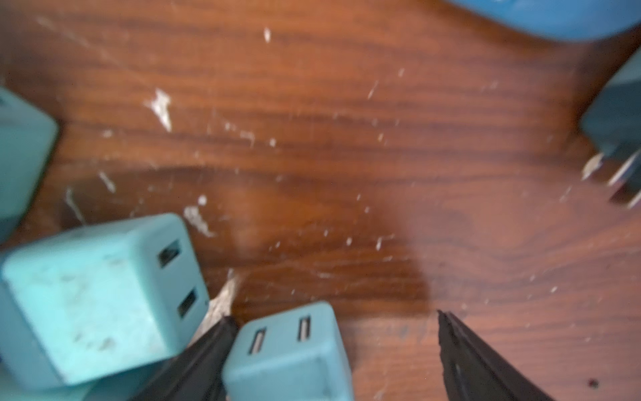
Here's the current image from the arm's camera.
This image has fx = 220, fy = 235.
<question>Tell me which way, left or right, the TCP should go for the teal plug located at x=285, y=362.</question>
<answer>The answer is left.</answer>
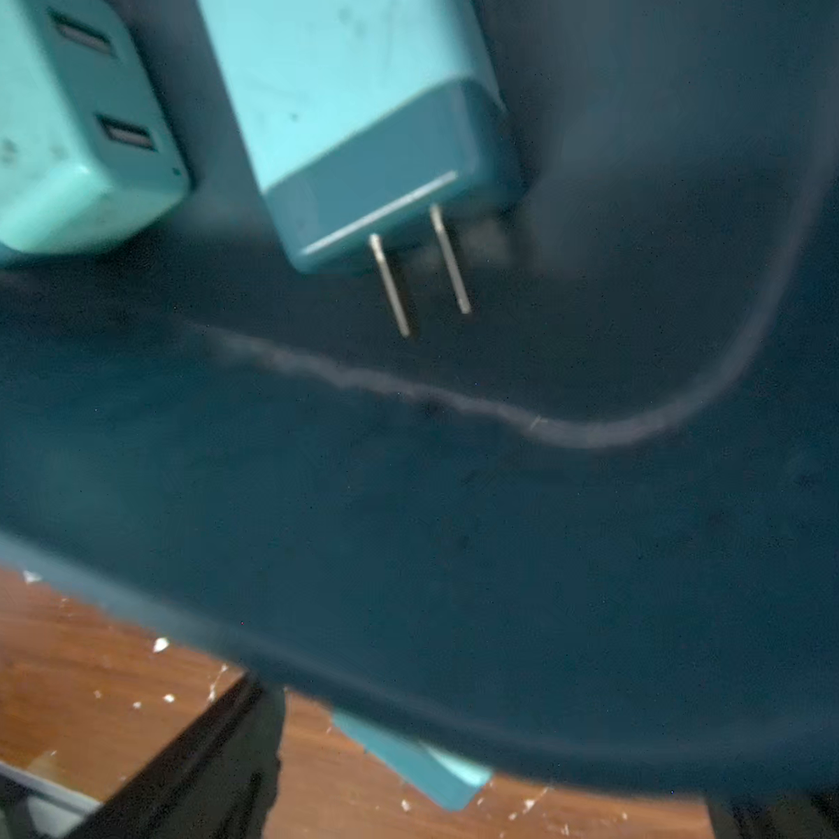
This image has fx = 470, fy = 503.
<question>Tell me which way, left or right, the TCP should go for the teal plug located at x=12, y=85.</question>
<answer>The answer is left.</answer>
